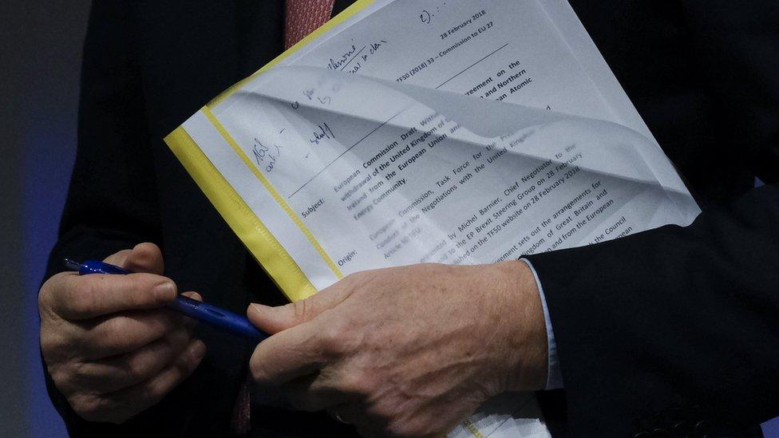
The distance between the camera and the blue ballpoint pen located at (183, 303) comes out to 630 millimetres.
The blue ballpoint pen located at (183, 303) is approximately 10 millimetres in width.
